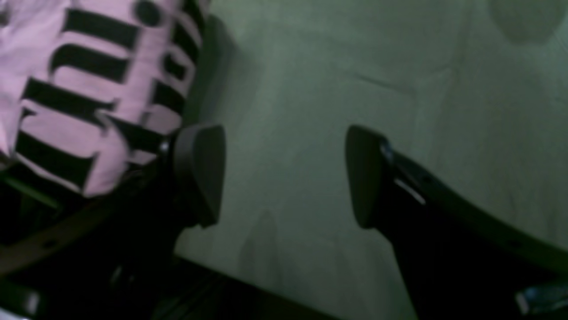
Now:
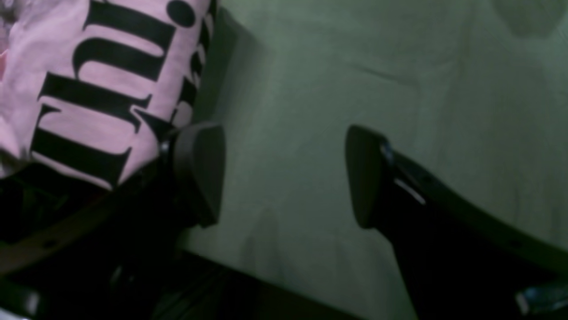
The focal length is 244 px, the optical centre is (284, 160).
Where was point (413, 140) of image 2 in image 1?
[409, 146]
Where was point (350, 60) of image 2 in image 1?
[346, 67]
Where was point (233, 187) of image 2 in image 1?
[231, 193]
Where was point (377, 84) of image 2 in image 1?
[373, 91]
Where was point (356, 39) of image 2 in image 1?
[353, 47]
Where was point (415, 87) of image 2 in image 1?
[411, 94]
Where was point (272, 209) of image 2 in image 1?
[269, 214]
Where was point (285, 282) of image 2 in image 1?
[281, 288]
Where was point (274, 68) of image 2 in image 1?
[272, 75]
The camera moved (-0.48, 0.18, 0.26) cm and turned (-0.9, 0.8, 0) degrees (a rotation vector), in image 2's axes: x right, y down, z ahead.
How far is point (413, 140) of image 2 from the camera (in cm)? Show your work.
In image 1: (409, 146)
Lens distortion: small
With the camera's turn undone = (409, 146) rotated by (0.9, -0.8, 0) degrees = (405, 142)
Disparity in x = 405 - 413 = -8 px, too small to triangulate
Depth ~ 18.3 cm
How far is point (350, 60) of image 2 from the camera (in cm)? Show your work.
In image 1: (346, 67)
Lens distortion: small
With the camera's turn undone = (346, 67) rotated by (0.9, -0.8, 0) degrees = (343, 63)
Disparity in x = 343 - 350 = -7 px, too small to triangulate
Depth ~ 19.8 cm
